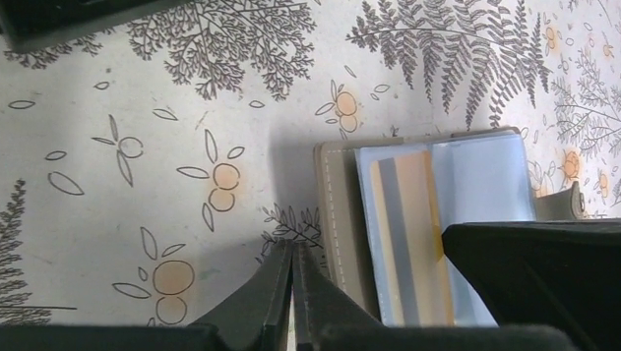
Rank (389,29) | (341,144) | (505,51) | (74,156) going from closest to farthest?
(74,156) < (341,144) < (389,29) < (505,51)

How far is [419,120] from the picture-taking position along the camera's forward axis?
19.8 cm

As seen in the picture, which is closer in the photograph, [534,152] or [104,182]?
[104,182]

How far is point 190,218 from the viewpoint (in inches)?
5.25

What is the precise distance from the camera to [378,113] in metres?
0.183

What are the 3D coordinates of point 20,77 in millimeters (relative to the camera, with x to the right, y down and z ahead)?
(-78, -26, 111)

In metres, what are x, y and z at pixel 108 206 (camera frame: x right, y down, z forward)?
(-0.059, 0.009, 0.120)

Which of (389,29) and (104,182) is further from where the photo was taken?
(389,29)

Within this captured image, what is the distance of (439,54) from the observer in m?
0.209

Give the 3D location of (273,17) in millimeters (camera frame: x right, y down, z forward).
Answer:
(-14, -58, 158)

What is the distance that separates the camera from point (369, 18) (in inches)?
7.31

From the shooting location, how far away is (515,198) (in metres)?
0.219

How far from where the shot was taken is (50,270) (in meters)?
0.110

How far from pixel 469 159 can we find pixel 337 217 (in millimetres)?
83

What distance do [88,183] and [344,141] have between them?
0.309 ft

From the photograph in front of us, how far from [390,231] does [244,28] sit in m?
0.092

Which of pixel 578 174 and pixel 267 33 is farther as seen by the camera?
pixel 578 174

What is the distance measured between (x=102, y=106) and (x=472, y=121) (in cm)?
17.4

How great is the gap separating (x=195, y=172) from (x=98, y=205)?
3.1 centimetres

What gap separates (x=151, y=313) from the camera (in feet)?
0.406

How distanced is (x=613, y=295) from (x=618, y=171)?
0.752 feet

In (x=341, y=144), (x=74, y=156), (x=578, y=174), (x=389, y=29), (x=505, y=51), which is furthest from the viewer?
(x=578, y=174)

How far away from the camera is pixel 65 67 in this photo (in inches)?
4.64
